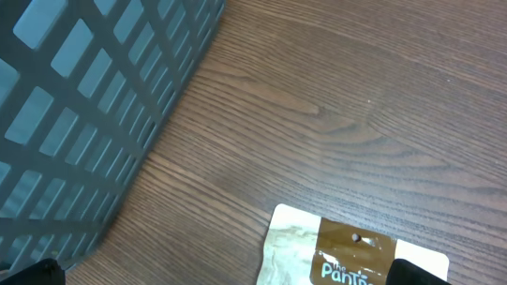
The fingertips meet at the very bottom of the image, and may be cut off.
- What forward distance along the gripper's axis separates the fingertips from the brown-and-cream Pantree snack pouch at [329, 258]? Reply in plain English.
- Along the gripper's pointing direction, the brown-and-cream Pantree snack pouch at [329, 258] lies ahead of the fingertips by 13.3 cm.
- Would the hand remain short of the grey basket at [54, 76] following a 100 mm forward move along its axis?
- No
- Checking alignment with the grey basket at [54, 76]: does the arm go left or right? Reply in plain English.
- Relative to the end effector, the grey basket at [54, 76] falls on the left.
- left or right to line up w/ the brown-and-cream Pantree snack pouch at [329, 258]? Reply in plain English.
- Relative to the gripper, the brown-and-cream Pantree snack pouch at [329, 258] is on the right.
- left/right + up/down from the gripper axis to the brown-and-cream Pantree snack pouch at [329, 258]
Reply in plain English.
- To line the gripper up with the brown-and-cream Pantree snack pouch at [329, 258] in its own frame, it should move 9.6 cm to the right and 11.4 cm down.
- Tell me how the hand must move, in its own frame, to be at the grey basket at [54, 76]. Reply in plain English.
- The TCP reaches the grey basket at [54, 76] after a tool-frame translation of 7.5 cm to the left, 5.0 cm up and 7.3 cm forward.
